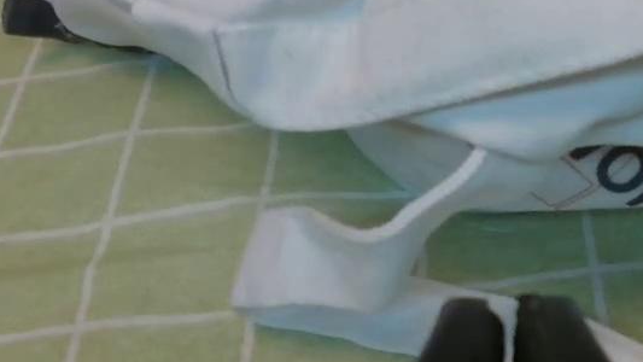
[INFO] the point at 270,287 camera distance: 11 inches
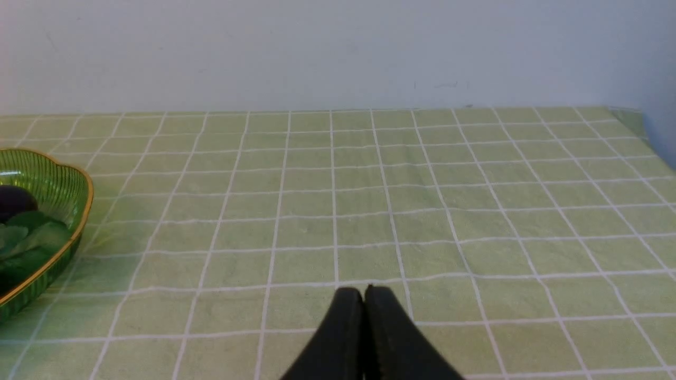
[INFO] the point at 295,130 camera distance: 22 inches
